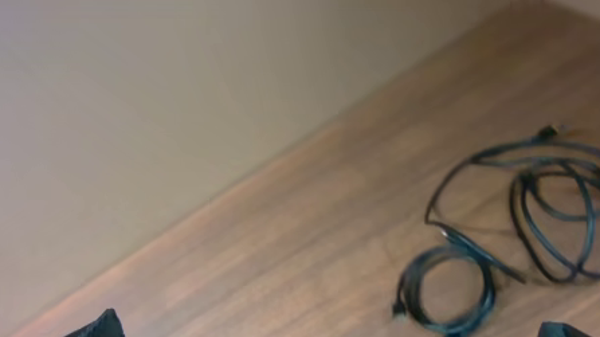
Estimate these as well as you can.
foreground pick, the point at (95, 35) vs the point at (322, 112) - the point at (95, 35)
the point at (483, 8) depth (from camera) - 790 millimetres
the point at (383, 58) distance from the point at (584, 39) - 324 millimetres
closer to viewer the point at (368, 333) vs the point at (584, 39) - the point at (368, 333)
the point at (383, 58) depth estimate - 788 millimetres
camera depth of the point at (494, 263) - 492 millimetres
